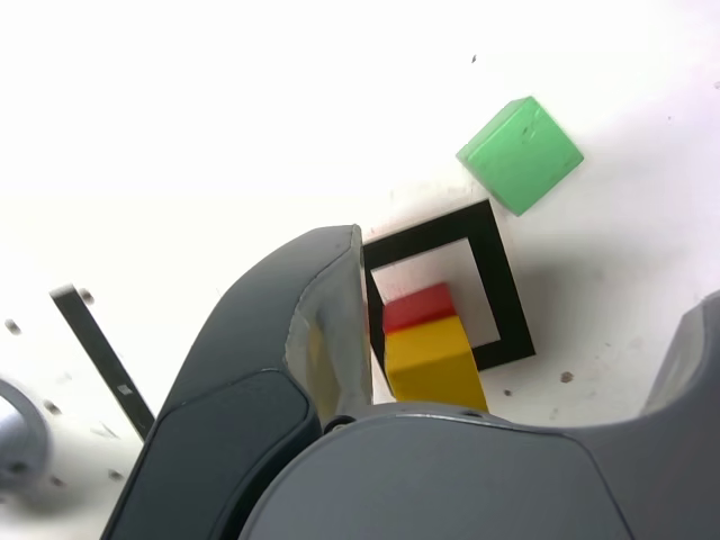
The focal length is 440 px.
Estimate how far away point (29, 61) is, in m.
0.249
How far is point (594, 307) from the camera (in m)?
0.268
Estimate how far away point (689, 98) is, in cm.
22.9
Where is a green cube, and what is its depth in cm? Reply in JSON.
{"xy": [520, 154], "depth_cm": 20.5}
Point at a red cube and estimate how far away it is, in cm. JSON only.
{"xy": [419, 306], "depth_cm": 25.5}
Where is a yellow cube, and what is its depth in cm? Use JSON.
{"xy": [434, 360], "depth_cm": 20.7}
